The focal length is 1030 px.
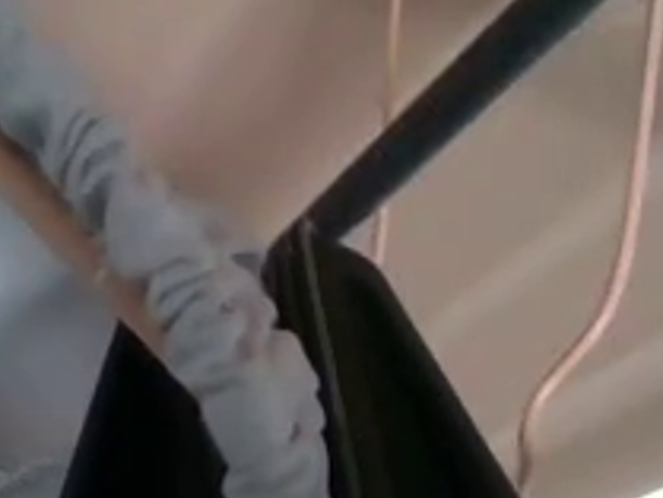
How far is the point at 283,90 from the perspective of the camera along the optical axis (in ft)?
2.463

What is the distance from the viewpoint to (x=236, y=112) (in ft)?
2.515

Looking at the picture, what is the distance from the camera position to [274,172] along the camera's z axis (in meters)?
0.840

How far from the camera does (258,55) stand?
0.714 metres

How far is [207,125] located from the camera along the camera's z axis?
2.546 ft

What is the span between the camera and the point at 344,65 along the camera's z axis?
73.3 centimetres

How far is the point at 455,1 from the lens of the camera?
0.685m
